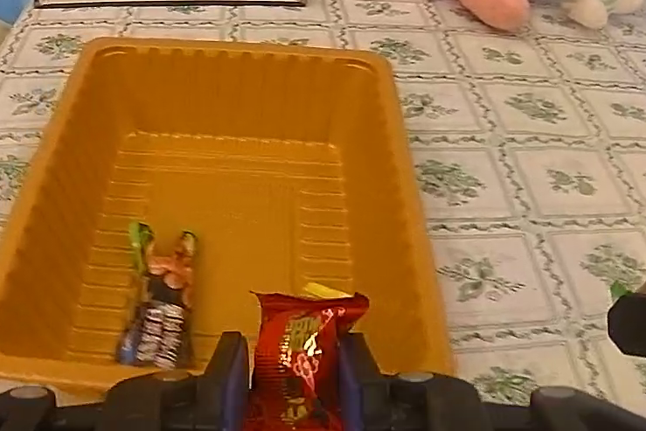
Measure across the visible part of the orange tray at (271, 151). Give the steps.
Actual span ≈ 21.6 cm
Opposite edges: (5, 227), (418, 194)
Apparent span = √((418 - 5)² + (227 - 194)²) = 414 px
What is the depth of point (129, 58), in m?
0.438
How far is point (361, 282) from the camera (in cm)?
37.0
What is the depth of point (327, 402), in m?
0.136
